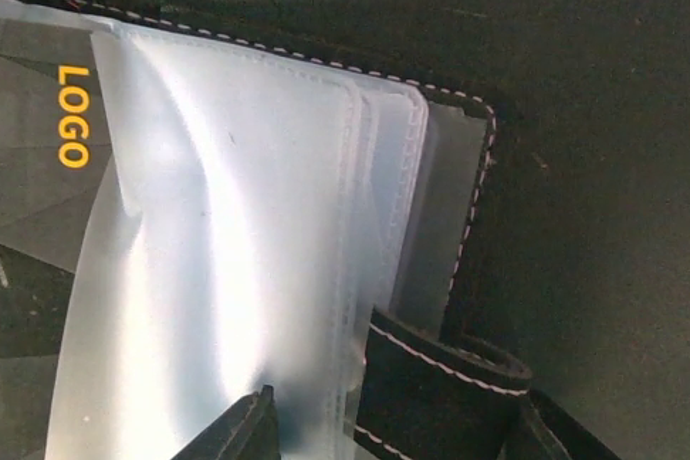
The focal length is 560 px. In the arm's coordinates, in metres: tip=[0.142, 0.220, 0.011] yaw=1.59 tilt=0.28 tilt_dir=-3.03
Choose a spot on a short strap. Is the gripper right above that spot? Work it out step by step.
Short strap: at (440, 401)
Where the gripper would land: (392, 422)
Gap right in the image ≈ 0.007 m
Gap up in the image ≈ 0.011 m
Image right, in the arm's axes = (cos(yaw), sin(yaw)) = (cos(1.59), sin(1.59)) = (-0.019, 1.000)
Image up, in the arm's axes = (-sin(yaw), cos(yaw)) = (-1.000, -0.019)
Move = gap right * image right + gap up * image up = 0.007 * (-0.019, 1.000) + 0.011 * (-1.000, -0.019) = (-0.011, 0.007) m
Target = tip + move = (0.142, 0.220) + (-0.011, 0.007) = (0.131, 0.227) m
Length of the move = sqrt((-0.011)^2 + 0.007^2) = 0.013 m
Lined up (within 0.02 m)? 0.013 < 0.02, so yes
